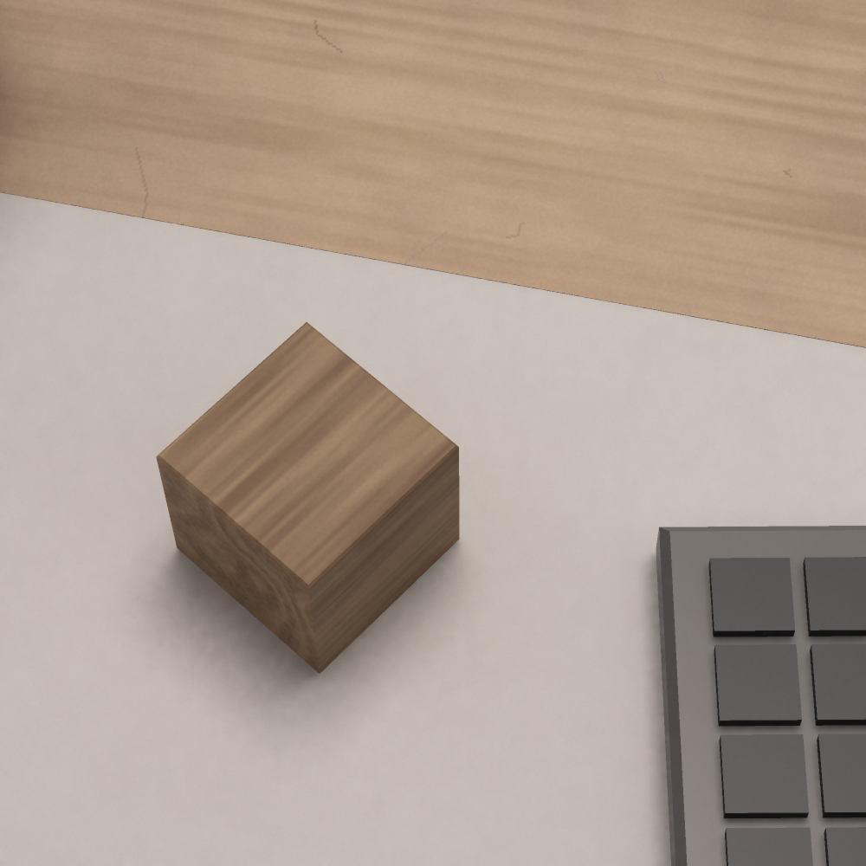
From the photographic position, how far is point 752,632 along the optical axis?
509 mm

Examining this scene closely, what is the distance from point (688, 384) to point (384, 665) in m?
0.092

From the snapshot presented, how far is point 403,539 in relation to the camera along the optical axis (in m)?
0.510

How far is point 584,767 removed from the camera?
513 mm

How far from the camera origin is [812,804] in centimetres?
49.4

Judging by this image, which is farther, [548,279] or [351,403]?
[548,279]

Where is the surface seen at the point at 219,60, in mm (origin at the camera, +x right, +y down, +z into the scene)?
(-50, -87, 597)

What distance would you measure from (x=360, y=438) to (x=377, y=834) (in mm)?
78

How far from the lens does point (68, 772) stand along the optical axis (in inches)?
20.23

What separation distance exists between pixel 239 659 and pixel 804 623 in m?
0.115

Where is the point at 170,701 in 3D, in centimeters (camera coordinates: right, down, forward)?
(-5.3, 5.4, 52.1)

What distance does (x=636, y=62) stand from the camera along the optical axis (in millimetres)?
595

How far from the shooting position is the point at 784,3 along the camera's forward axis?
0.603 m

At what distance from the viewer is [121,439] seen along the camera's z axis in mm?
550

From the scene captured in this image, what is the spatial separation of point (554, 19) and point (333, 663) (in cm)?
17.1

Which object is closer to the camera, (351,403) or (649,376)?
(351,403)

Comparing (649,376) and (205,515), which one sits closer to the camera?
(205,515)

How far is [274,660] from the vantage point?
0.525m

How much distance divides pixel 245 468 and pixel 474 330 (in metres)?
0.083

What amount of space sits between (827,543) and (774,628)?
2.4cm

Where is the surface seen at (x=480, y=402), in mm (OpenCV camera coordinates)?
(10, -7, 553)
